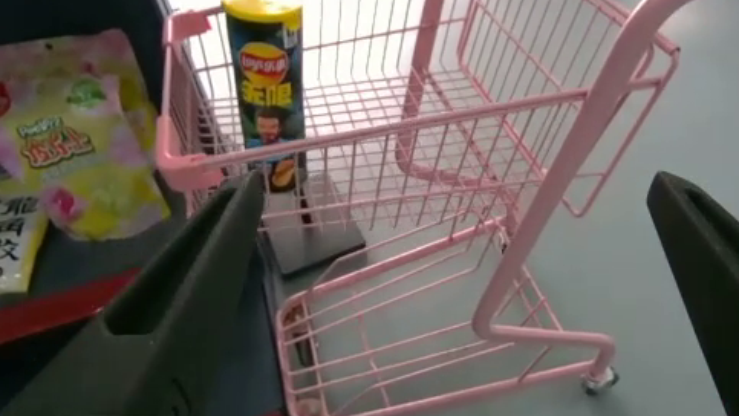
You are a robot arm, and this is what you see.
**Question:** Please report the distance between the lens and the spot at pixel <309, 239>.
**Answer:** 123.8 centimeters

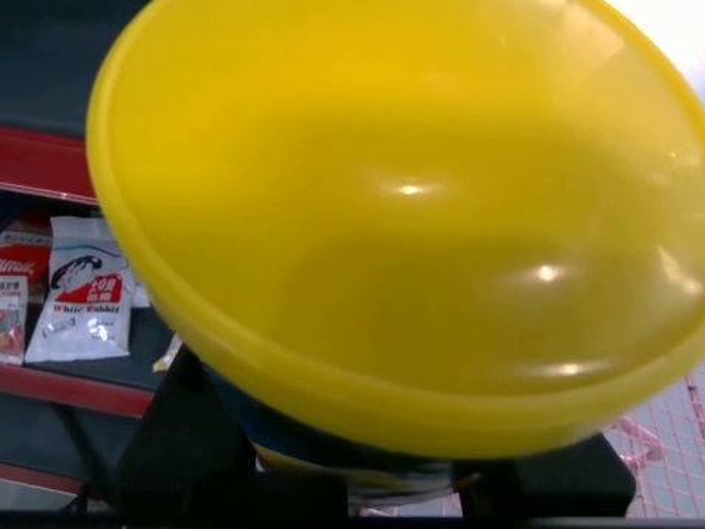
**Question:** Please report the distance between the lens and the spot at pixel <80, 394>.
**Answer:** 61.4 centimeters

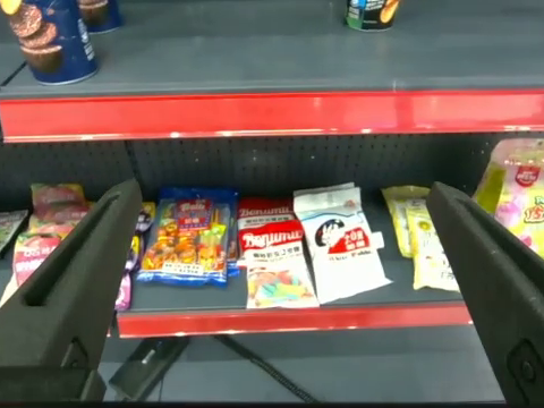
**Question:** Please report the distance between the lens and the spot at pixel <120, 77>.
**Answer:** 37.3 centimeters

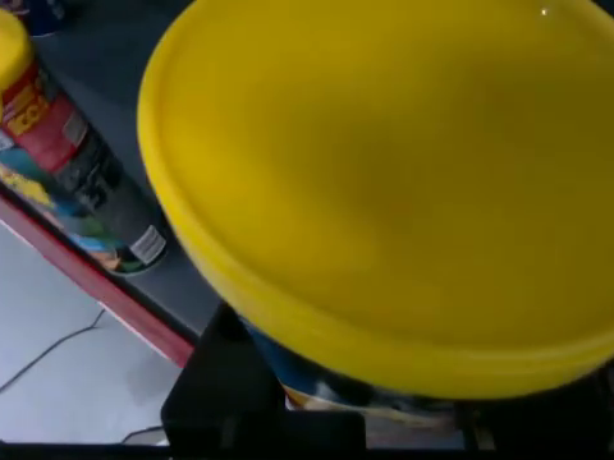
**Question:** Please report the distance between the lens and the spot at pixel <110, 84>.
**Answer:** 49.7 centimeters

